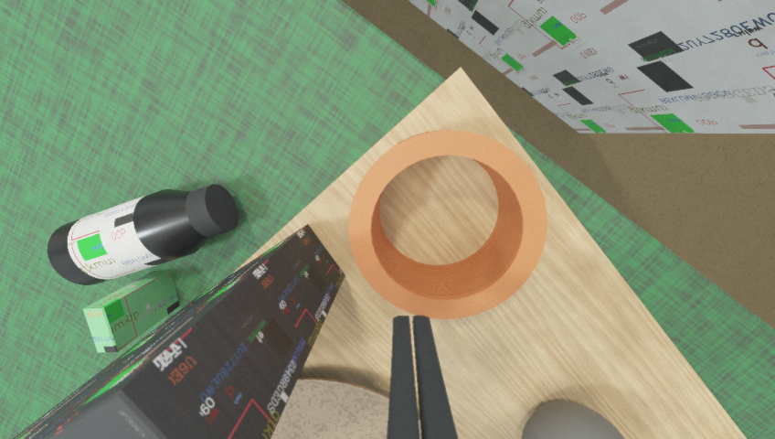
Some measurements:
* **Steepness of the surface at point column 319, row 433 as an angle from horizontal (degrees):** 0
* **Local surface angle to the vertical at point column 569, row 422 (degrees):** 2
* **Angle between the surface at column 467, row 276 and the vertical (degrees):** 0
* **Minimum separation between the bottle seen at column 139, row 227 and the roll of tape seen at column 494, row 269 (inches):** 3
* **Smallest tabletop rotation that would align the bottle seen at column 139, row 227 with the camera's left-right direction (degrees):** 18
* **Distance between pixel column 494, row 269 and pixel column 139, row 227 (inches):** 8
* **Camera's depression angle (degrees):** 75
